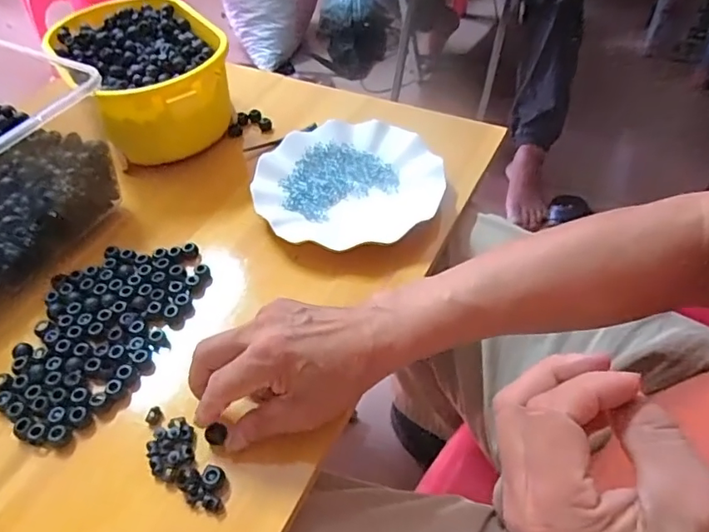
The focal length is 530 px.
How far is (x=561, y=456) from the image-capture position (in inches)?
8.13

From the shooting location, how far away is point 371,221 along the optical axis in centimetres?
50.7

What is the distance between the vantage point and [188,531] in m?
0.338

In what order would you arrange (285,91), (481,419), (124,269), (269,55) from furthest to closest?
(269,55)
(285,91)
(481,419)
(124,269)

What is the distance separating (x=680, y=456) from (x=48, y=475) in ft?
1.233

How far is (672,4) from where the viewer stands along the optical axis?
5.162 feet

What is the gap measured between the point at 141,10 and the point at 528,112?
2.923ft

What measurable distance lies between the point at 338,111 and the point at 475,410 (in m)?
0.400

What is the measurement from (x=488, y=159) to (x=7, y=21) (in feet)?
7.807

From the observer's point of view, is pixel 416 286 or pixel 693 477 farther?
pixel 416 286

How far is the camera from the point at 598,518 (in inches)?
7.79

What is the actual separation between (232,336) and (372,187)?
0.822 feet

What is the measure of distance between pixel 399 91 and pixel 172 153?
1284 mm

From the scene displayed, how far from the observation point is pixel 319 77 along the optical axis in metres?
1.720

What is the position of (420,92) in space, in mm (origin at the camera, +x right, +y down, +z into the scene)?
(213, -563, 1750)

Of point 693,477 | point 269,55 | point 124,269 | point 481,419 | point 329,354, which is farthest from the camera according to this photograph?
point 269,55

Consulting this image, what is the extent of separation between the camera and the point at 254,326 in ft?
1.126

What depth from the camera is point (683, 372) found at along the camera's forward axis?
44.8 cm

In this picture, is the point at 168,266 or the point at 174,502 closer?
the point at 174,502

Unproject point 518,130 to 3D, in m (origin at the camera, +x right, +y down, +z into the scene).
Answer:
(0.379, -0.314, 1.261)

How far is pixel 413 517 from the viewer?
41.5cm

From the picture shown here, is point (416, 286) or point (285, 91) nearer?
point (416, 286)

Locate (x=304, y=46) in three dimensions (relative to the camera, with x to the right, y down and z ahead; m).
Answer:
(-0.173, -0.749, 1.812)
